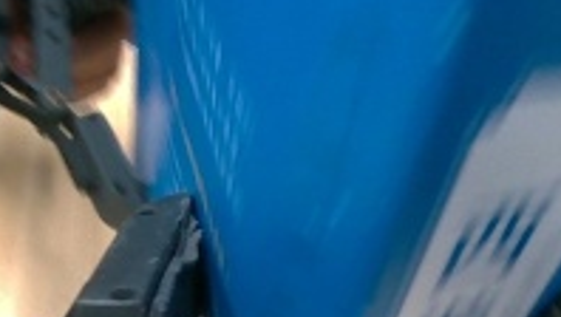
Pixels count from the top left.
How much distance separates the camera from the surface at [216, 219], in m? 0.091 m
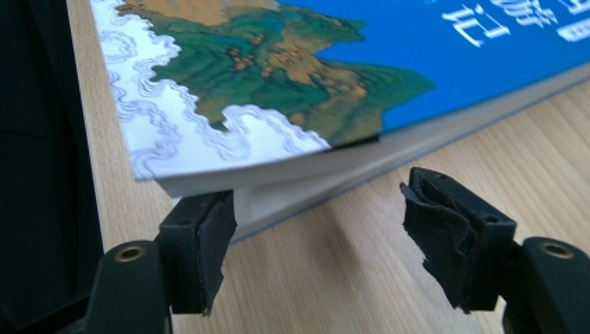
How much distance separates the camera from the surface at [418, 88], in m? 0.116 m
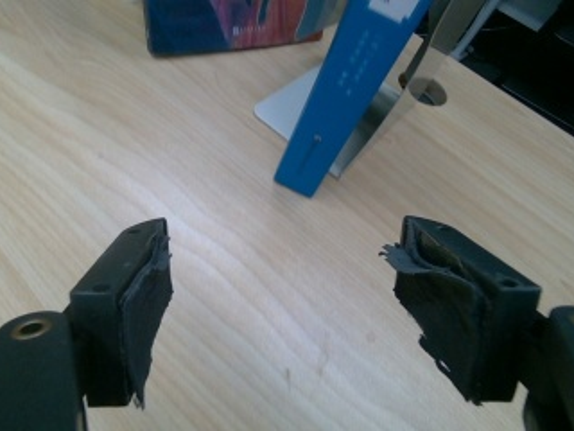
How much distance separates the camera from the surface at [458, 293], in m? 0.079 m
